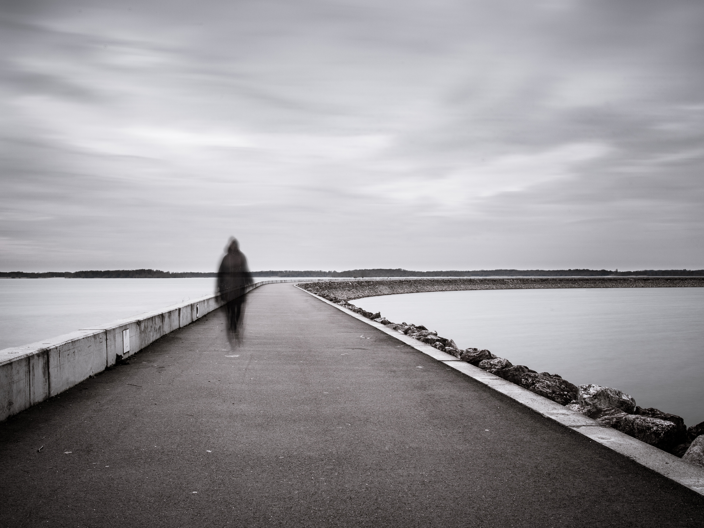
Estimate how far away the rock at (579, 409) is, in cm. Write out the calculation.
Opposite edges: (565, 405), (592, 412)
True size ≈ 36.1 cm
Apparent size = sqrt((592 - 565)^2 + (412 - 405)^2) = 28 px
Focal length ≈ 510 px
Depth = focal length * true size / apparent size = 510 * 36.1 / 28 = 657.5 cm
